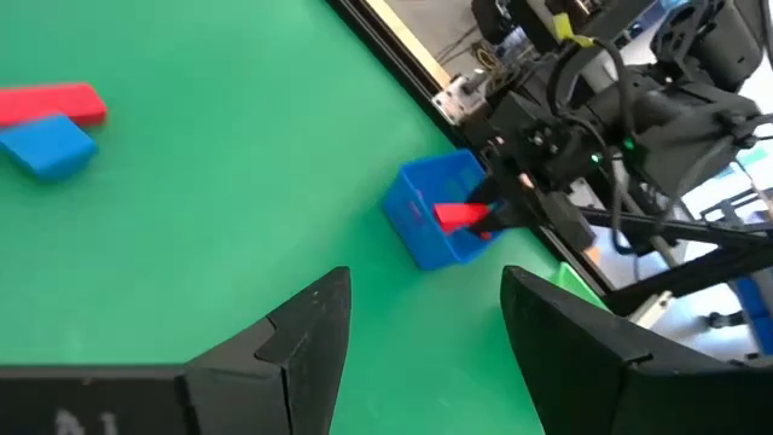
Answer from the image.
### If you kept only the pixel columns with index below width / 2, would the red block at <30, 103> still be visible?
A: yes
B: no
A: yes

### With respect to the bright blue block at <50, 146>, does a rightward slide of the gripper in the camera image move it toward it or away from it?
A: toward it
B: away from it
B: away from it

